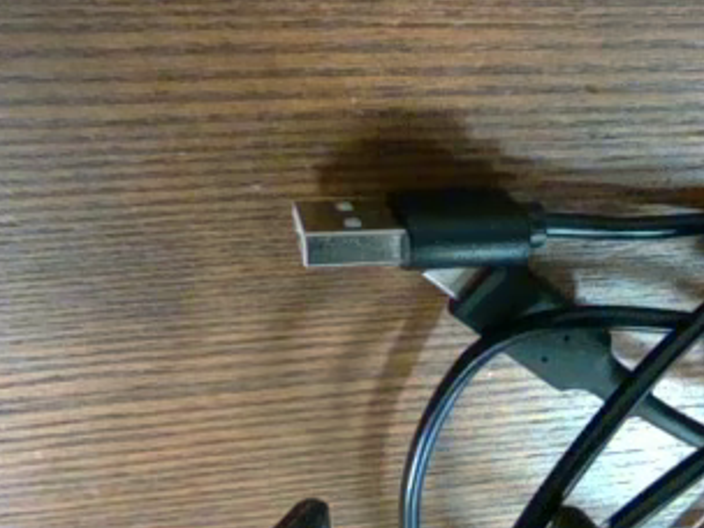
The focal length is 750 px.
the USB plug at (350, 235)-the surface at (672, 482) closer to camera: The USB plug at (350, 235).
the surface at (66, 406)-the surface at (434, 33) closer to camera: The surface at (434, 33).
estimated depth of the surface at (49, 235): 10.4 cm.
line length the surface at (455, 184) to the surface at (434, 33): 2.1 cm.
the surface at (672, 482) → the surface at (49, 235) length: 10.3 cm.
